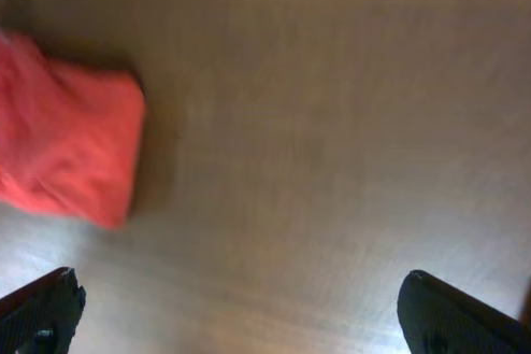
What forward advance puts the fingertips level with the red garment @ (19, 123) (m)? 0.179 m
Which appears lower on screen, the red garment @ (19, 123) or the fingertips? the fingertips
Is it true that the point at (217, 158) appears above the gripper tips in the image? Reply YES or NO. YES
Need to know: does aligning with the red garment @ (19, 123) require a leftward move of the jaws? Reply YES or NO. YES
